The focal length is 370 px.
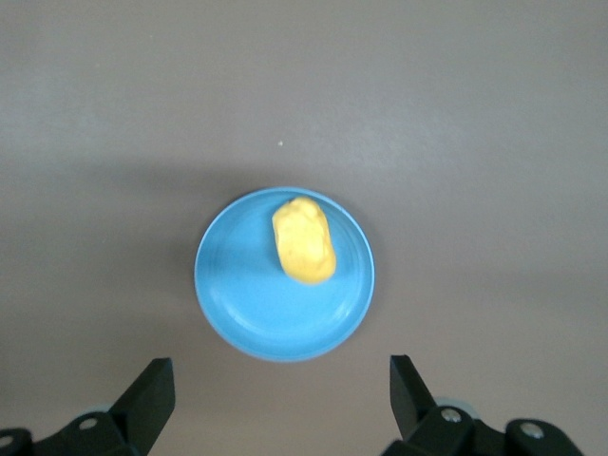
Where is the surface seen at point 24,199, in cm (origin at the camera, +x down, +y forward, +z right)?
(-3.3, 41.1, -31.9)

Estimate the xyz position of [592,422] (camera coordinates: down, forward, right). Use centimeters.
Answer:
(24.1, 45.6, 35.7)

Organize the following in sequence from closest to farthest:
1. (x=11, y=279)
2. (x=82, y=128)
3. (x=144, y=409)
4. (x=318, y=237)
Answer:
(x=144, y=409) → (x=318, y=237) → (x=82, y=128) → (x=11, y=279)

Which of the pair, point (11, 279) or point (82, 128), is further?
point (11, 279)

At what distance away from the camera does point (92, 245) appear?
42.0cm

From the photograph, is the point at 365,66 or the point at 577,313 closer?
the point at 365,66

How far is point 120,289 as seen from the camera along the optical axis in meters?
0.429

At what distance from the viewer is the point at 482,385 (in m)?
0.448

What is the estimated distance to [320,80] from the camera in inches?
15.36

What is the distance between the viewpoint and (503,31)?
1.250 feet

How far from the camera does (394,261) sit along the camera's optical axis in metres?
0.423

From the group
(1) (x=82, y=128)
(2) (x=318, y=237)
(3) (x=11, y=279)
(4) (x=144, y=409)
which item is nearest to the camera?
(4) (x=144, y=409)

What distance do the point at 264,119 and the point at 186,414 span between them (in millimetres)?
370

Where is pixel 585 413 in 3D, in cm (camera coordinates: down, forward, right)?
(23.0, 45.5, 34.8)

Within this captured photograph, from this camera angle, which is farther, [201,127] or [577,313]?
[577,313]

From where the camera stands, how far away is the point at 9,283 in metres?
0.427

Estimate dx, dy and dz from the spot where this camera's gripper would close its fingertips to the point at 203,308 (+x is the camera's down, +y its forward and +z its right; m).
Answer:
(0.027, 0.242, -0.103)

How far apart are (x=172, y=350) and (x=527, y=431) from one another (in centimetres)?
42.0

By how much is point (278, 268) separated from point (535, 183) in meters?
0.302

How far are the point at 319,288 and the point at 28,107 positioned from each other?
0.374m

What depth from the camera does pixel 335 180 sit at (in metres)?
0.408

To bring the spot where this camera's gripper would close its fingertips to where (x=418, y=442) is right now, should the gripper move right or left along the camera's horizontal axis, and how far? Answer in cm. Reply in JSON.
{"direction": "right", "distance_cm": 3.9}

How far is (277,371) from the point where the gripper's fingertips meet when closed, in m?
0.305

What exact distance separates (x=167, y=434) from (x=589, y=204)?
57.4 centimetres

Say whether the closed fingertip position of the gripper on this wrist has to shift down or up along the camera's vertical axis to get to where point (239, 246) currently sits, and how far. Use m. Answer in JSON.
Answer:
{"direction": "up", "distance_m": 0.041}

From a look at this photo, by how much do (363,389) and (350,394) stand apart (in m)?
0.017

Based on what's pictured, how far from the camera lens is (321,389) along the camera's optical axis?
17.71 inches
